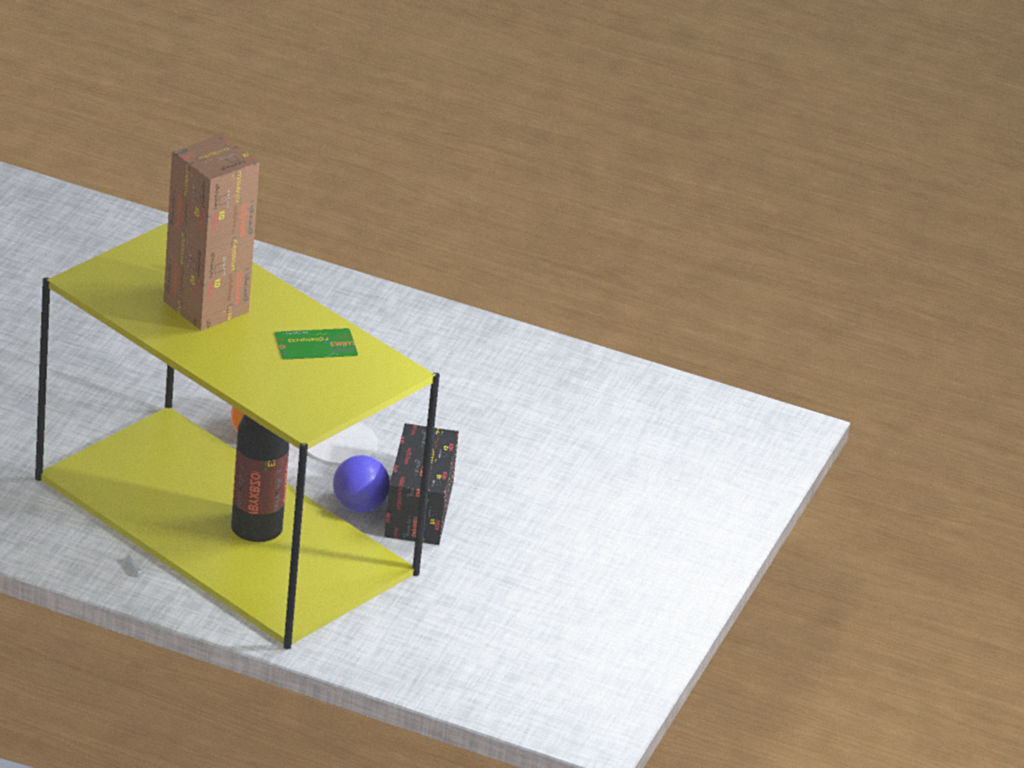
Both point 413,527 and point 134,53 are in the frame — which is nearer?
point 413,527

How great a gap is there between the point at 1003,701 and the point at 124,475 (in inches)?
62.74

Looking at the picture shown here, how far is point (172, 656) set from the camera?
6079 millimetres

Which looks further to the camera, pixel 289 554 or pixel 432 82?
pixel 432 82

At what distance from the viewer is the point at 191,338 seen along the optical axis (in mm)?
4877

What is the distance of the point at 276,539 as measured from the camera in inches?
198.26

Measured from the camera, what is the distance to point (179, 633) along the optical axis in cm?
489.6

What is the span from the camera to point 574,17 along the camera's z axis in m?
7.625

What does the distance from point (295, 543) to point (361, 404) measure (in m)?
0.168

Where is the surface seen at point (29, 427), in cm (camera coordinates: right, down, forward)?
(-57.0, 5.1, 518.6)

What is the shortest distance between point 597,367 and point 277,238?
5.419 feet

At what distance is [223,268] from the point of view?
15.956ft

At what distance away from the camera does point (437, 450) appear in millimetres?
5095

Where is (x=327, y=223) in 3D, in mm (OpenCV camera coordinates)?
(-295, -256, 7015)

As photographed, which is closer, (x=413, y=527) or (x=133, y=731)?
(x=413, y=527)

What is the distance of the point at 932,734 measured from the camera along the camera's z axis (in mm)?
6094

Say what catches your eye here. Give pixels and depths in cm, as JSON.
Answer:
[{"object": "bottle", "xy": [259, 482], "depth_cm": 497.9}]

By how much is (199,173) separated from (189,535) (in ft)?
1.537
